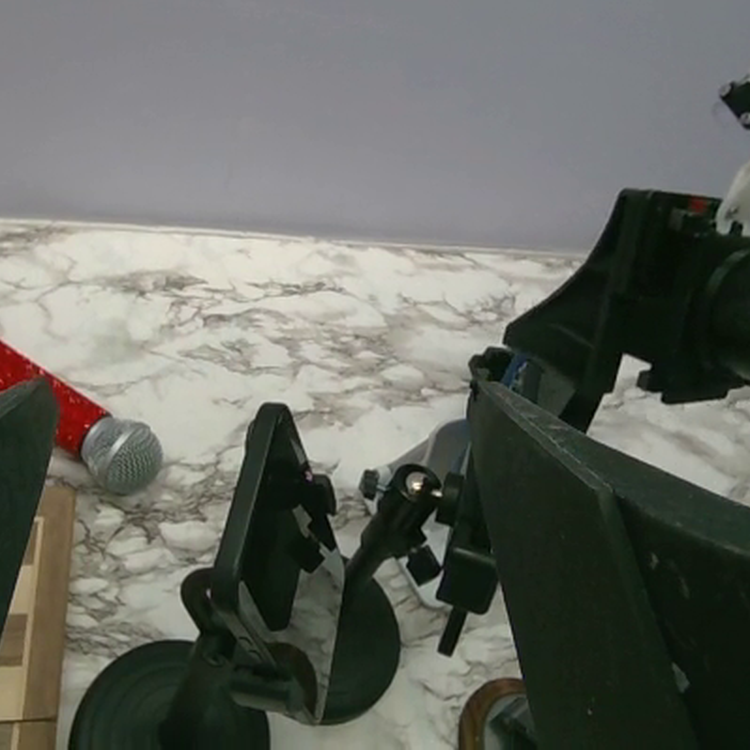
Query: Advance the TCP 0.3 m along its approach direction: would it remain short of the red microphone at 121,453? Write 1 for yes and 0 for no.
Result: 0
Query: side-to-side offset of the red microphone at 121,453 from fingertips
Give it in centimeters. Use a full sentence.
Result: Seen from the wrist camera, the red microphone at 121,453 is offset from the fingertips by 10.8 cm to the left.
